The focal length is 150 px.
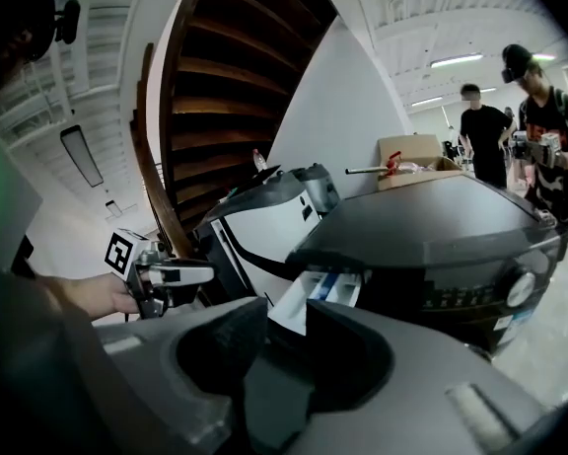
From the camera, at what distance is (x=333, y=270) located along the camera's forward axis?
12.28 inches

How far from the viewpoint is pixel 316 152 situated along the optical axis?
1.58 metres

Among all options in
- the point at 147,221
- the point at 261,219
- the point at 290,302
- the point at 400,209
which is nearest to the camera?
the point at 290,302

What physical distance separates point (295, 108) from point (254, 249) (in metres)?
1.65

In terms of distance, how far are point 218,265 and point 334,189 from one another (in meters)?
1.23

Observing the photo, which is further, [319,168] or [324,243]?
[319,168]

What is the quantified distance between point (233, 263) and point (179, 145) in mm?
1001

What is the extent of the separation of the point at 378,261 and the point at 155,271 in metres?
0.38

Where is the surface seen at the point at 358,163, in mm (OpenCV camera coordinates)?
(796, -685, 1413)

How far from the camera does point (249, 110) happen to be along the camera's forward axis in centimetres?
118.2

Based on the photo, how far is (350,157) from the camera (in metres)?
1.42

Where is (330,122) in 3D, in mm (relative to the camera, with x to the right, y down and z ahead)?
(493, -1104, 1333)

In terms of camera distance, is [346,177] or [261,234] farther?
[346,177]

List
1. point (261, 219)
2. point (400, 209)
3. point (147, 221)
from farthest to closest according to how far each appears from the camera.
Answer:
point (147, 221)
point (261, 219)
point (400, 209)

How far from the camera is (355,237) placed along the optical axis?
13.87 inches

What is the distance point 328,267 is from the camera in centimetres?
31.3

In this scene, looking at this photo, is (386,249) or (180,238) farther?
(180,238)

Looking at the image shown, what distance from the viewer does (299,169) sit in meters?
1.33

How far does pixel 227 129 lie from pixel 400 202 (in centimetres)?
153.1

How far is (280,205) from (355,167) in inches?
50.07

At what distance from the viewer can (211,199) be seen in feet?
5.86

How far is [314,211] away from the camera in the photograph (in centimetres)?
88.4

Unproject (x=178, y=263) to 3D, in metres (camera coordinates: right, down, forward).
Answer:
(-0.201, 0.068, 0.247)
